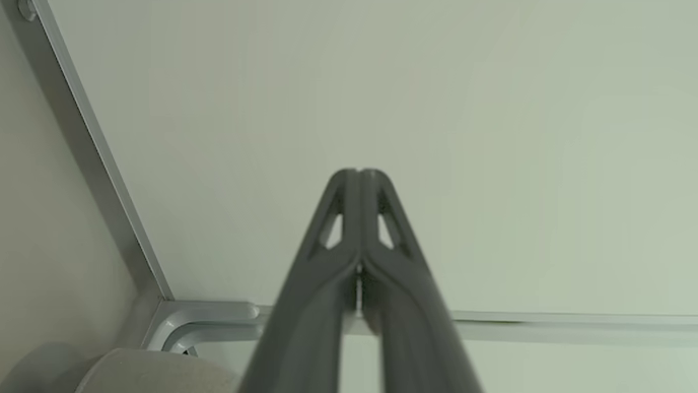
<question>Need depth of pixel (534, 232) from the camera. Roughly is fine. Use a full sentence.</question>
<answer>Pixel (534, 232) lies at roughly 75 centimeters from the camera.</answer>
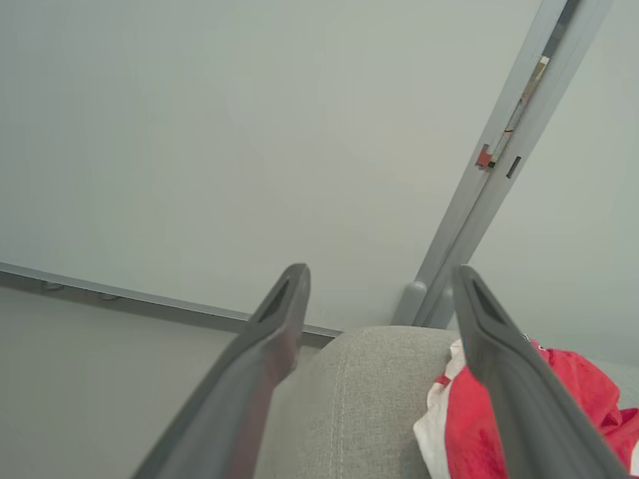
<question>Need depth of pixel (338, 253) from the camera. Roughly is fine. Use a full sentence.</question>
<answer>Pixel (338, 253) lies at roughly 62 centimeters from the camera.</answer>
